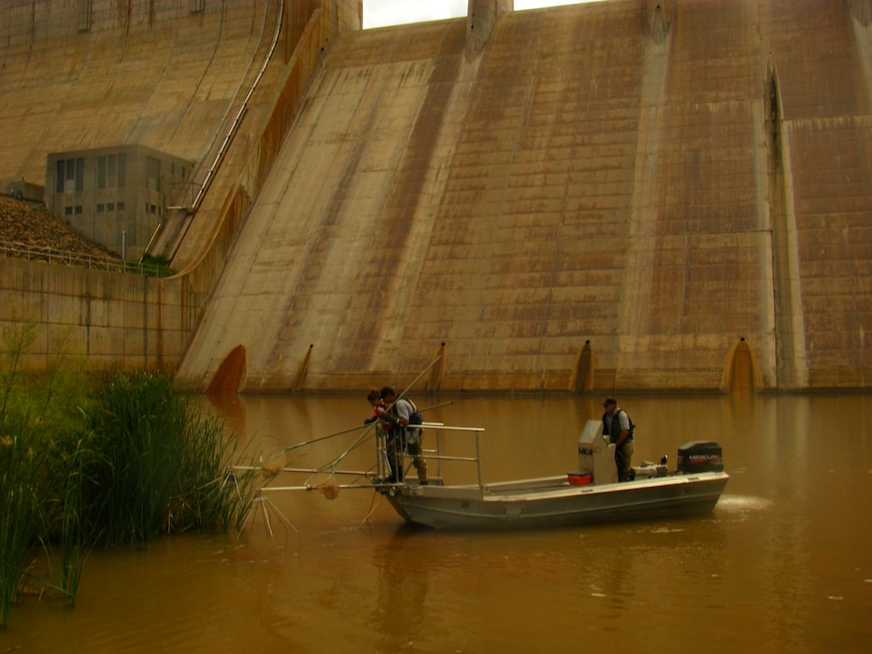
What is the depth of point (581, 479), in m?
9.734
